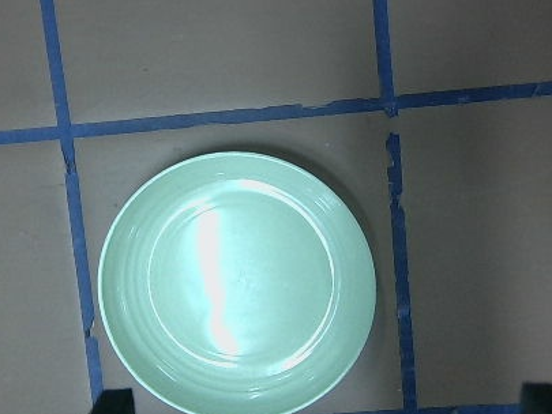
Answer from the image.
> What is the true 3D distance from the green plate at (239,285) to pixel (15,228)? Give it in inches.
7.1 inches
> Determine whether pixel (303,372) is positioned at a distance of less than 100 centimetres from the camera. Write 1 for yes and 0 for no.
1
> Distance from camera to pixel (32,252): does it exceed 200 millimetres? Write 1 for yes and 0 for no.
1
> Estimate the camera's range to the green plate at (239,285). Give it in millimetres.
487 millimetres
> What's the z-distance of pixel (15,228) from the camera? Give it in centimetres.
49.1 centimetres
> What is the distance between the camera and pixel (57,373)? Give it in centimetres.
51.0 centimetres
